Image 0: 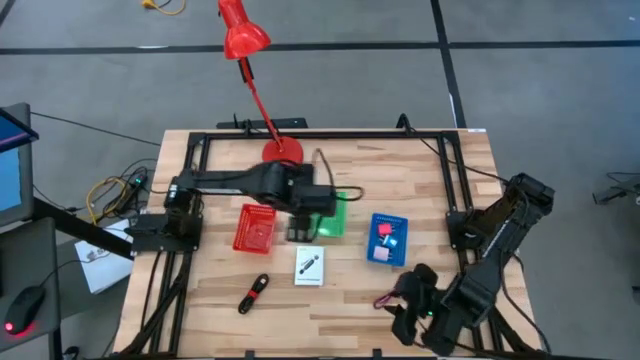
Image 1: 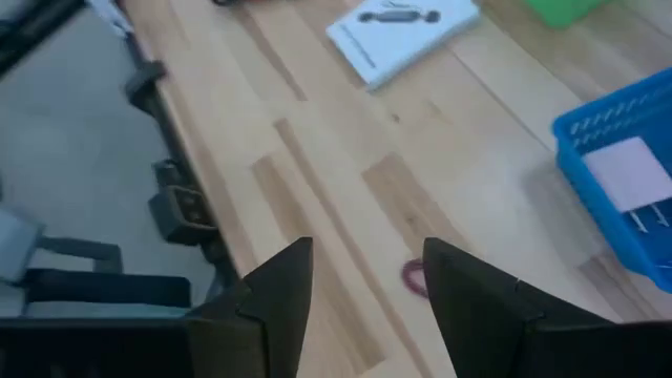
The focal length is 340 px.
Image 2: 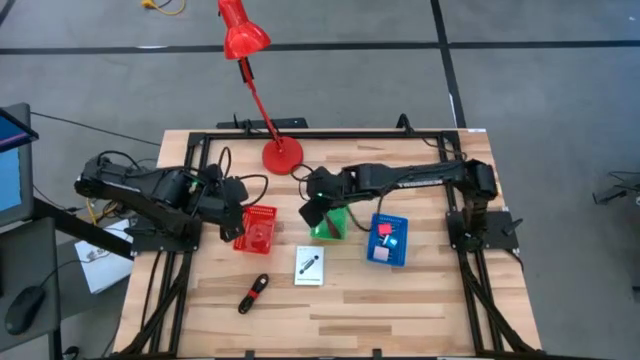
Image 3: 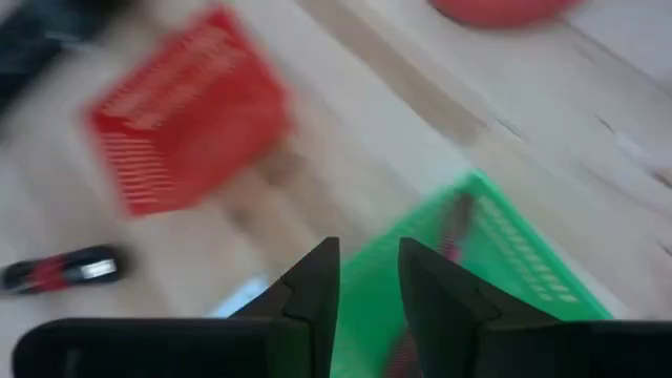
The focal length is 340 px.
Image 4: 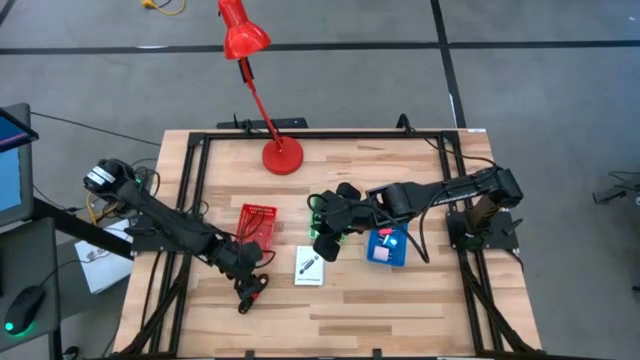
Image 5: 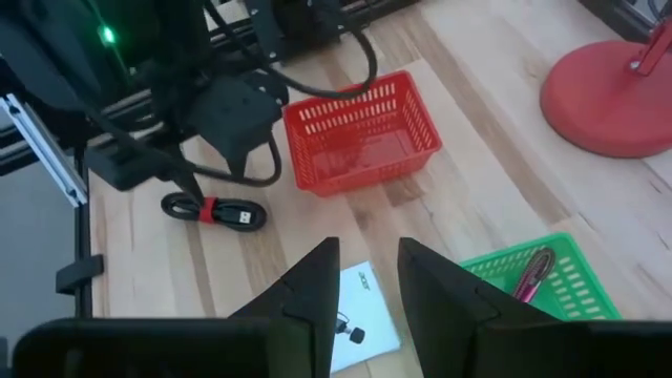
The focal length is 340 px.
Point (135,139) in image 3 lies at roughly 310 mm from the camera.
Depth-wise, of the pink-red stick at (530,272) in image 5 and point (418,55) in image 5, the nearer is the pink-red stick at (530,272) in image 5.
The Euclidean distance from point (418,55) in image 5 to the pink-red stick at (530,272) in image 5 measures 317 mm.
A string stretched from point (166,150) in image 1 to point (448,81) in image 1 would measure 312 mm.
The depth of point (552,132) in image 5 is 391 mm.
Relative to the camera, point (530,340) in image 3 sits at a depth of 45 mm.
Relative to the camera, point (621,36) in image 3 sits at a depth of 253 mm.
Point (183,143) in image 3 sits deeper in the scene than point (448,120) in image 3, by 48 mm.
